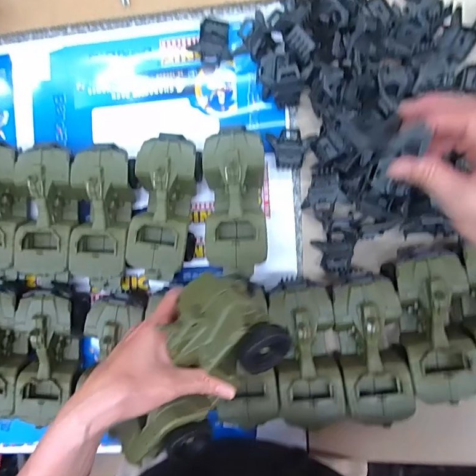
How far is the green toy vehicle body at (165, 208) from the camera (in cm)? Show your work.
Edge pixels: (170, 134), (154, 280)
Physical span: about 20.2 cm
Span in pixels = sqrt((170 - 154)^2 + (280 - 134)^2) = 147 px
Focal length: about 380 px
Distance = focal length * physical span / span in pixels = 380 * 20.2 / 147 = 52.2 cm
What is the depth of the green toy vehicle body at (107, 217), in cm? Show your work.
Edge pixels: (103, 145), (99, 290)
Physical span: about 20.4 cm
Span in pixels = sqrt((103 - 99)^2 + (290 - 145)^2) = 145 px
Distance = focal length * physical span / span in pixels = 380 * 20.4 / 145 = 53.5 cm
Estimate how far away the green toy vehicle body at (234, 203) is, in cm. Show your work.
Edge pixels: (233, 129), (236, 274)
Physical span: about 19.5 cm
Span in pixels = sqrt((236 - 233)^2 + (274 - 129)^2) = 145 px
Distance = focal length * physical span / span in pixels = 380 * 19.5 / 145 = 51.1 cm
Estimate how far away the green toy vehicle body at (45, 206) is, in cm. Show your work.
Edge pixels: (47, 145), (43, 282)
Physical span: about 19.7 cm
Span in pixels = sqrt((47 - 43)^2 + (282 - 145)^2) = 137 px
Distance = focal length * physical span / span in pixels = 380 * 19.7 / 137 = 54.6 cm
